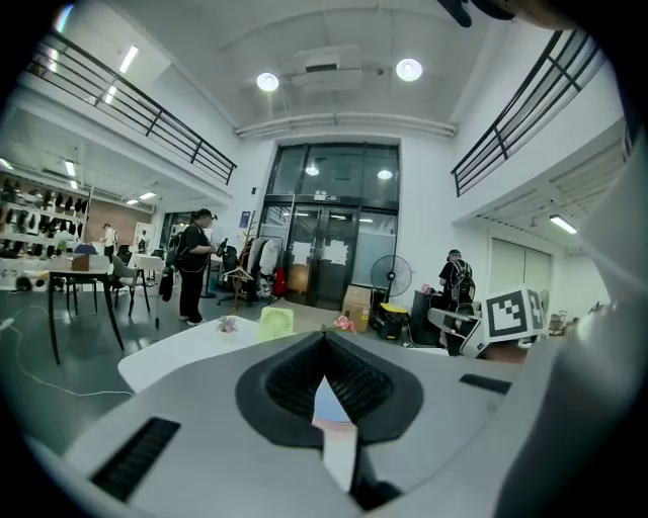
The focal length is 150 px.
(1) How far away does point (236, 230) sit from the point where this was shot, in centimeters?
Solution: 402.8 cm
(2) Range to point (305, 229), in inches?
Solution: 156.0 in
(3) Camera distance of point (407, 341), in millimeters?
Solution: 2301 mm
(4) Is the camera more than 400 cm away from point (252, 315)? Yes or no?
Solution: no
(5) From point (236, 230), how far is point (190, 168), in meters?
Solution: 2.014 m
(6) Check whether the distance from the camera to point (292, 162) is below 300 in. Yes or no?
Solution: yes
